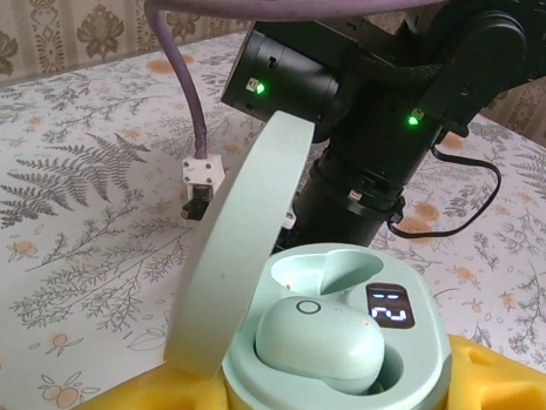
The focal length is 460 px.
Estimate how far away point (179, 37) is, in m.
0.723
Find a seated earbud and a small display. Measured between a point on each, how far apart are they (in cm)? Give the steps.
Seated earbud: pixel (308, 337), depth ≈ 7.0 cm
Small display: pixel (389, 306), depth ≈ 8.8 cm
Offset in the image plane ≈ 1.5 cm
Depth offset = 8.8 - 7.0 = 1.8 cm
Straight-line distance = sqrt(offset in the image plane^2 + depth offset^2) = sqrt(1.5^2 + 1.8^2) = 2.3 cm
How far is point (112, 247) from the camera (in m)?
0.376
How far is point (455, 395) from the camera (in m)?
0.067
